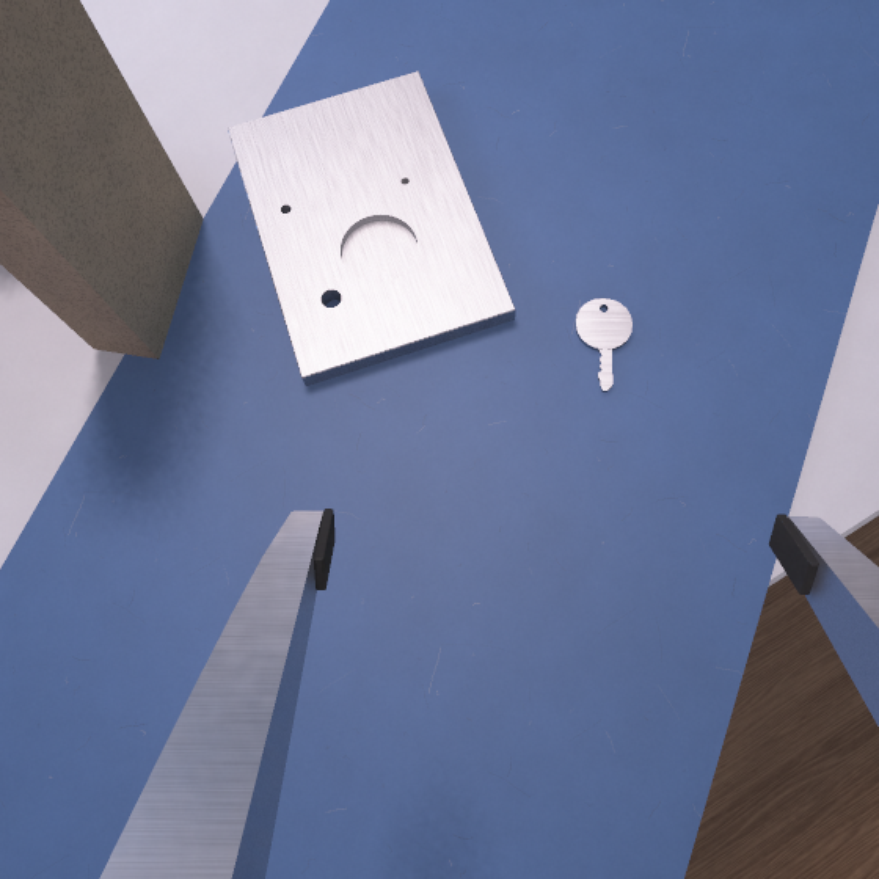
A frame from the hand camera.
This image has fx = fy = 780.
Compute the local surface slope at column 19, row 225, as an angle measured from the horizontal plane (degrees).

roughly 90 degrees

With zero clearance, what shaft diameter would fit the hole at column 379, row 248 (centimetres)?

roughly 3.7 centimeters

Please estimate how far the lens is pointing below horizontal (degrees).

roughly 72 degrees

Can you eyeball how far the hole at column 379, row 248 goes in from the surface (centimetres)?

roughly 0.5 centimeters

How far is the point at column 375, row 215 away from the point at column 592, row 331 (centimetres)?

roughly 11.7 centimeters

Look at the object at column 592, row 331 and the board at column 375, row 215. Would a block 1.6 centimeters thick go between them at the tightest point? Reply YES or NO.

YES

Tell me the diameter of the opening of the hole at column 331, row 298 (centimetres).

roughly 1.0 centimeters

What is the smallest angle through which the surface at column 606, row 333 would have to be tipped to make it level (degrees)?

roughly 0 degrees

